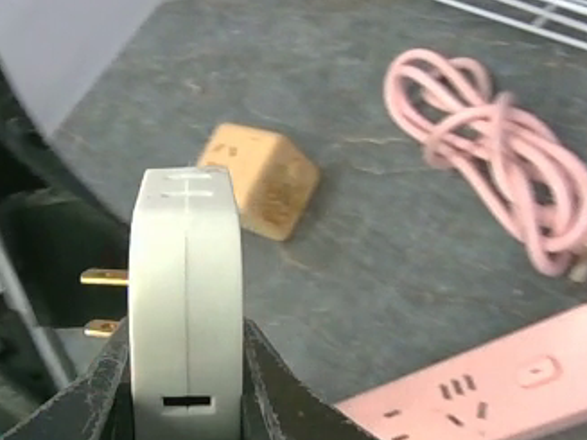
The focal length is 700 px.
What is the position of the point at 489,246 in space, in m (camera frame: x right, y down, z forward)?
(0.106, 0.015, 0.399)

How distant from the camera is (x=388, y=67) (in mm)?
493

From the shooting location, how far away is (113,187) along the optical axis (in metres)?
0.598

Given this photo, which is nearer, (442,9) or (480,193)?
(480,193)

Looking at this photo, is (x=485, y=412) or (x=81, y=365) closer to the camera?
(x=485, y=412)

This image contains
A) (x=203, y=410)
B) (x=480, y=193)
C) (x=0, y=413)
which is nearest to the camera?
(x=203, y=410)

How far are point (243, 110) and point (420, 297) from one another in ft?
0.734

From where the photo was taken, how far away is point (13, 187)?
0.718 ft

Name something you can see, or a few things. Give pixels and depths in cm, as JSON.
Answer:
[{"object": "small tan block", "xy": [259, 182], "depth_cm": 43.5}]

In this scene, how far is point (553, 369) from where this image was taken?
0.327 metres

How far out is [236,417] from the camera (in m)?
0.105

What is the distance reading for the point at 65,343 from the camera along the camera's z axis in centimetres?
54.7

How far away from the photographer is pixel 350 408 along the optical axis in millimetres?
368

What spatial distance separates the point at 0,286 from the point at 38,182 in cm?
4.8

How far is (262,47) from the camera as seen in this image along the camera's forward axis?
0.570m

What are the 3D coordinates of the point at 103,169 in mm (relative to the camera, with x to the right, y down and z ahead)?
(-171, -45, 616)

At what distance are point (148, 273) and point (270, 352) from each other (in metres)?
0.030

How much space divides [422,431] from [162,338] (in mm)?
269
